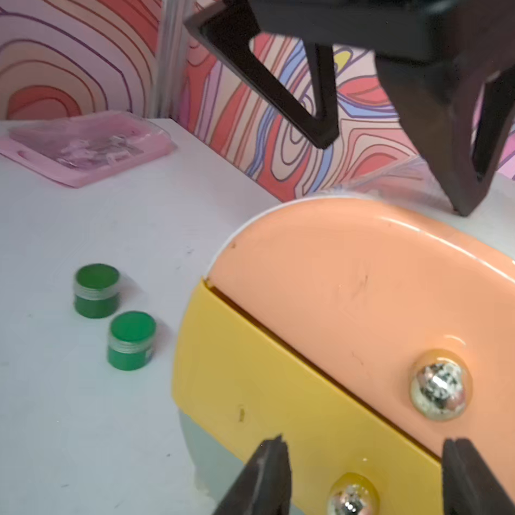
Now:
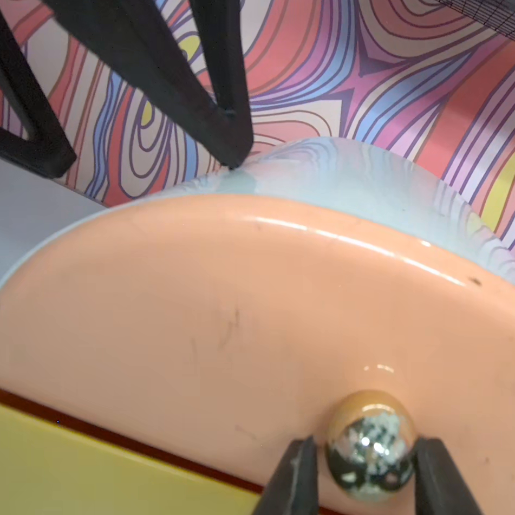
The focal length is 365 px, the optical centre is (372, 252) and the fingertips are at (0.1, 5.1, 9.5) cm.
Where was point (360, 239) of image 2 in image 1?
[453, 243]
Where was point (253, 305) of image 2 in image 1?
[377, 274]
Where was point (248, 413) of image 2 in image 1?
[362, 345]
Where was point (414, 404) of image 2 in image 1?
[475, 368]
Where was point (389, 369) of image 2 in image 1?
[461, 340]
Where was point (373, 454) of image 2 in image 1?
[439, 386]
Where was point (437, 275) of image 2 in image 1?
[505, 278]
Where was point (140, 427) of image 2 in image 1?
[296, 339]
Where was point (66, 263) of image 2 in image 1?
[276, 227]
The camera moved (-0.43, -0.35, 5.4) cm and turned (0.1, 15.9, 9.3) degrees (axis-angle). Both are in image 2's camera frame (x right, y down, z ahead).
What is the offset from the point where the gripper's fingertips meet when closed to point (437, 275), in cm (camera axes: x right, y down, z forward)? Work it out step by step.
Same point in image 1: (505, 278)
Lens distortion: small
Corrected for the turn = (505, 278) rotated by (-0.1, -15.9, -9.3) degrees = (401, 264)
Parallax in x = 401 − 437 = -36 px
Pixels from centre = 401 − 372 = 29 px
Depth = (focal length × move right − pixels from centre × move ahead) ÷ parallax = (365 × (-0.43) − 29 × 5.4) ÷ (-36) = (-156.95 − 156.6) ÷ (-36) = -313.55 ÷ (-36) = 8.7 cm
Right of the camera = (x − centre x) × depth ÷ focal length = (437 − 372) × 8.7 ÷ 365 = 1.5 cm
Down from the camera = (y − centre y) × depth ÷ focal length = (275 − 252) × 8.7 ÷ 365 = 0.5 cm
From the fingertips = (right, down, depth) − fingertips = (1.5, 0.5, 8.7) − (0.1, 5.1, 9.5) = (1.4, -4.6, -0.8) cm
Would the fingertips close on that exact spot? no
